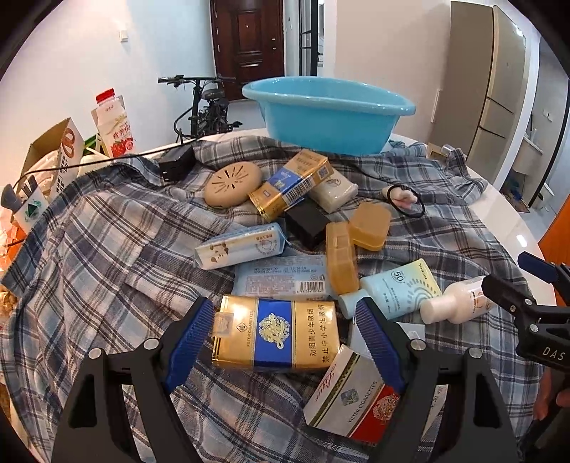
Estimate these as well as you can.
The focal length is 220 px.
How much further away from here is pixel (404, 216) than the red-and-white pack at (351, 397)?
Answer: Pixel (404, 216) is more remote from the camera than the red-and-white pack at (351, 397) by 5.6 in.
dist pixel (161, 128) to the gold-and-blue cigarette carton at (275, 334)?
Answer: Pixel (161, 128) and the gold-and-blue cigarette carton at (275, 334) sit about 66.6 in from each other.
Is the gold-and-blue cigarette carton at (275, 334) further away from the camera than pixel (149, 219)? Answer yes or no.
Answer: no
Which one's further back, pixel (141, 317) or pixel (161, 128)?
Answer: As for pixel (141, 317) and pixel (161, 128), the farther away is pixel (161, 128).
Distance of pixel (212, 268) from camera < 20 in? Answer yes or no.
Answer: yes
